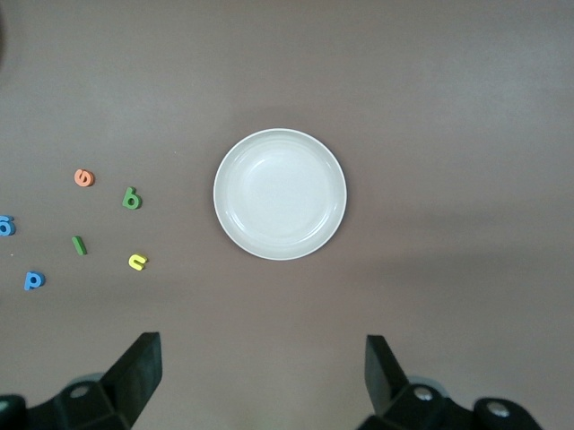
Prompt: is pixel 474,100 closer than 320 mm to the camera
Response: no

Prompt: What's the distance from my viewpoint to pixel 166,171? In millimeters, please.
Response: That's 540 mm.

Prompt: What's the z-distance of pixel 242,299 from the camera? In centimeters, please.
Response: Estimated at 57.7 cm.

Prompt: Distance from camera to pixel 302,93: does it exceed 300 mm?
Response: yes

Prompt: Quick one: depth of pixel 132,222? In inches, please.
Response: Estimated at 21.9 in.

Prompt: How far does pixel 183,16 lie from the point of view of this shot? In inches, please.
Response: The depth is 19.6 in.

